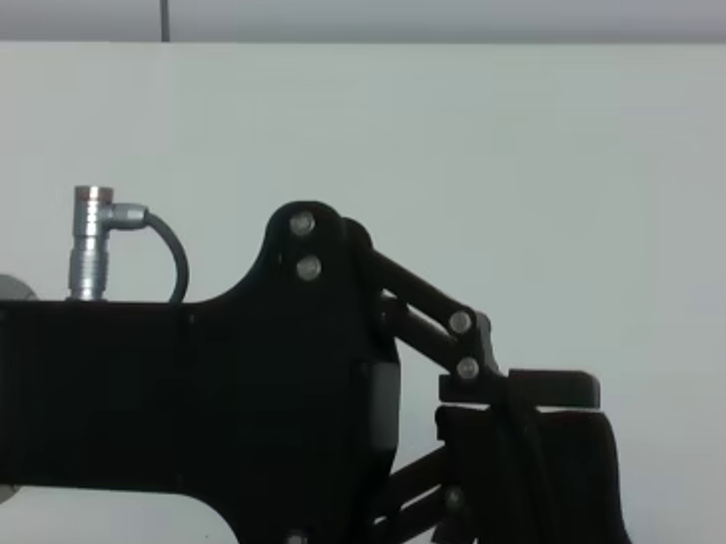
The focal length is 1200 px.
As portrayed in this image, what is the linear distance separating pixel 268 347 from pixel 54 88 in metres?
0.438

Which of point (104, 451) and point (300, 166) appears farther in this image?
point (300, 166)

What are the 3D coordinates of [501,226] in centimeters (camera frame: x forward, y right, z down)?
(58.4, 6.7, -2.2)

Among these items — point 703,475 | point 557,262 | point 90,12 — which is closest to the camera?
point 703,475

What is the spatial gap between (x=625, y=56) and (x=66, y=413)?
1.748 feet

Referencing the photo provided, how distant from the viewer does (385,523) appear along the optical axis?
0.255 m

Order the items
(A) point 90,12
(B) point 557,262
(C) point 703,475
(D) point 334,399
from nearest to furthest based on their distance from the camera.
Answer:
(D) point 334,399 < (C) point 703,475 < (B) point 557,262 < (A) point 90,12

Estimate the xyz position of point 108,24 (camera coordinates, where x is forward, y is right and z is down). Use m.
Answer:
(0.699, -0.147, -0.143)

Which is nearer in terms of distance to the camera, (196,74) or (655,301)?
(655,301)

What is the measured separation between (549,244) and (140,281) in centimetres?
19.3

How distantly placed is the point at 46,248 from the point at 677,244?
0.973 feet

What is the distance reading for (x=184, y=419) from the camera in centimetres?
24.6

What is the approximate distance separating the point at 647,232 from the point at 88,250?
0.372 m

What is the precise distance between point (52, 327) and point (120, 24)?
477mm

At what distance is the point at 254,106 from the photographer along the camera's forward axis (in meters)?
0.645

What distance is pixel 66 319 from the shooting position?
10.04 inches

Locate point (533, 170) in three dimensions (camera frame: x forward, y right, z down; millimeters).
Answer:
(620, 88, -53)

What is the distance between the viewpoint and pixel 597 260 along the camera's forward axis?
1.869 ft

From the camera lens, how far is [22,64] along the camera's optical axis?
65.9 centimetres

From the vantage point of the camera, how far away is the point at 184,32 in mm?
706

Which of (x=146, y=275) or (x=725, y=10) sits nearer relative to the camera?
(x=146, y=275)

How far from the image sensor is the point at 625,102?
67.6 cm

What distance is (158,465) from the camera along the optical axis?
0.245m
